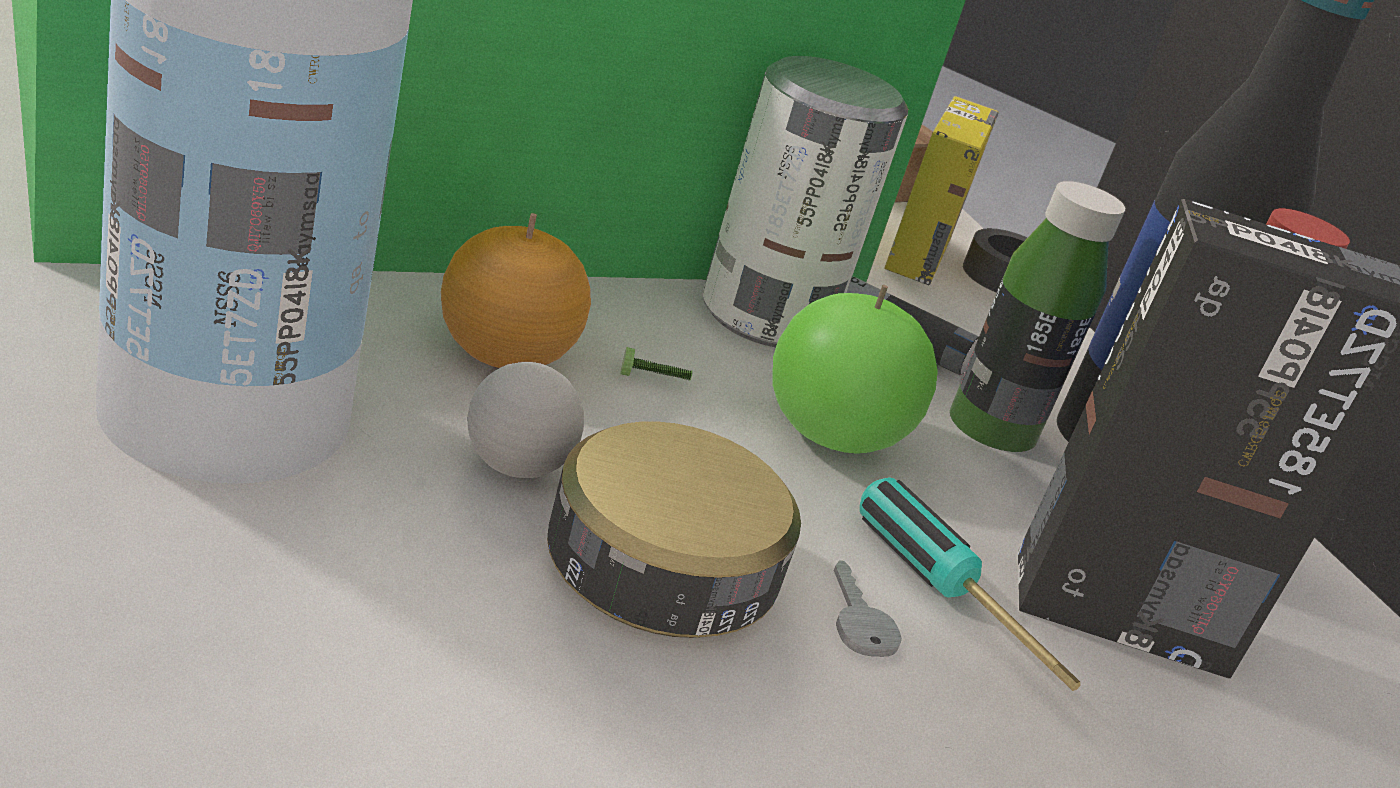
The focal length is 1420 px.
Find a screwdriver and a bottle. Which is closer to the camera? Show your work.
Screwdriver: pixel (940, 556), depth ≈ 52.4 cm
Bottle: pixel (1038, 321), depth ≈ 60.4 cm
Depths: 52.4 < 60.4
Answer: screwdriver
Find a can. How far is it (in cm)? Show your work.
Position in the image: (802, 193)
Edges: (753, 341), (846, 64)
Apparent size = √((846 - 753)² + (341 - 64)²) = 292 px
Real size ≈ 13.3 cm
Distance from the camera = focal length · real size / apparent size = 1420 · 13.3 / 292 = 64.7 cm
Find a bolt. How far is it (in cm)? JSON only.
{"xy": [651, 366], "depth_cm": 60.7}
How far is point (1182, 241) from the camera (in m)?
0.47
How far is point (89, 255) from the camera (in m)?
0.58
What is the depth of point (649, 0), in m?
0.61
